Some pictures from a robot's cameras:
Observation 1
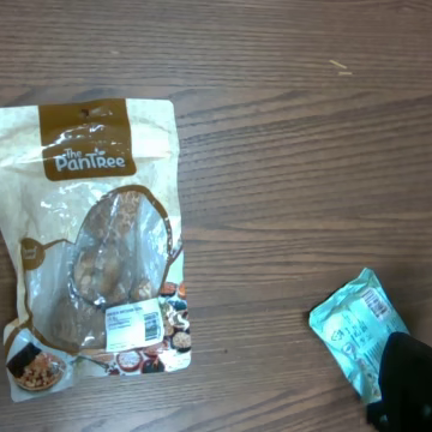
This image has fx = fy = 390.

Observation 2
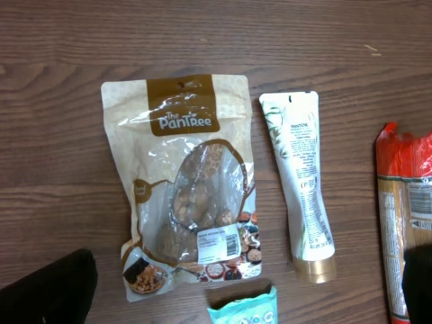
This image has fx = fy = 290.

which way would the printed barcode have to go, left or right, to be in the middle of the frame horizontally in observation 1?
left
